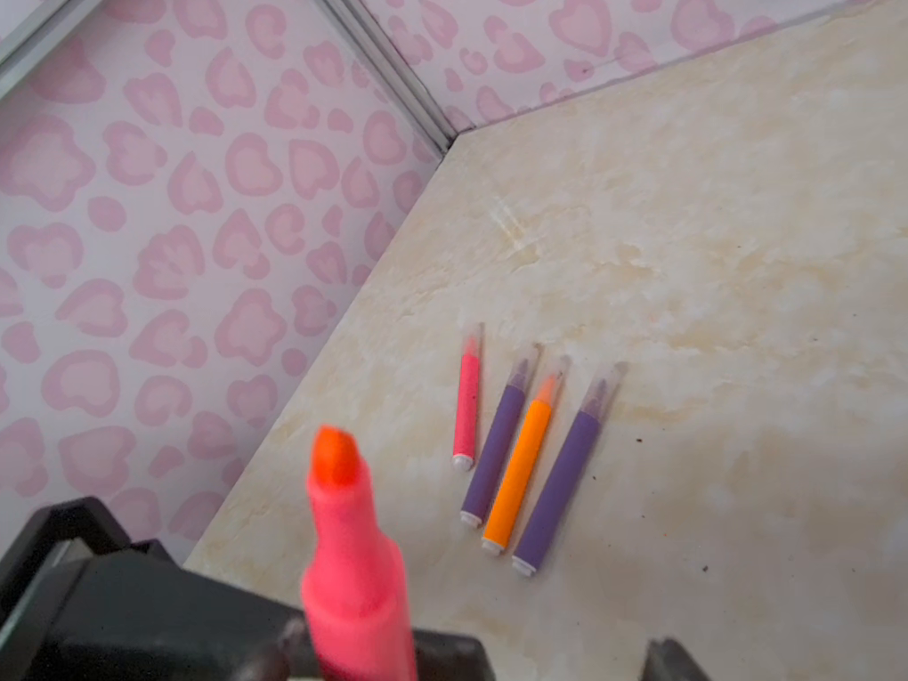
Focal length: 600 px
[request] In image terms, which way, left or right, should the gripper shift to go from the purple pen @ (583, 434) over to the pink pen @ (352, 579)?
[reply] left
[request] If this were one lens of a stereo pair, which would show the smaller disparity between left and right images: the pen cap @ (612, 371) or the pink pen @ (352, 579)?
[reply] the pen cap
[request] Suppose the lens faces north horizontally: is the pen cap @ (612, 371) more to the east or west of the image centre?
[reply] east
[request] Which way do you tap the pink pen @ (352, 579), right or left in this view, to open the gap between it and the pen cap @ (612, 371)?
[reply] left
